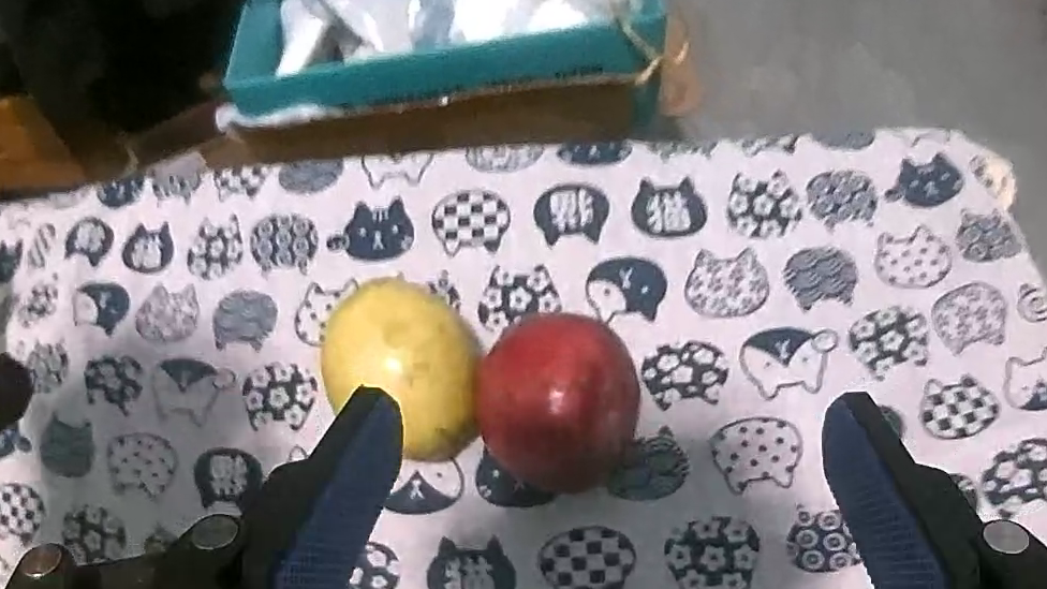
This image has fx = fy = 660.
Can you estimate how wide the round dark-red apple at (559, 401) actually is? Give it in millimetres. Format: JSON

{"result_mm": 67}

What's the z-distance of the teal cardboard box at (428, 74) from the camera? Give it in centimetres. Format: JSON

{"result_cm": 47.2}

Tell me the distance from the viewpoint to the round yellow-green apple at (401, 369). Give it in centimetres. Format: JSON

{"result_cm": 25.0}

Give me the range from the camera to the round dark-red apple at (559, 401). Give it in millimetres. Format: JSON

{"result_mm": 241}

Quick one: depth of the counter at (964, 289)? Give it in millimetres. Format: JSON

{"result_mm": 311}

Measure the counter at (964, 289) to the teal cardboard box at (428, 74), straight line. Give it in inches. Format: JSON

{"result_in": 15.3}

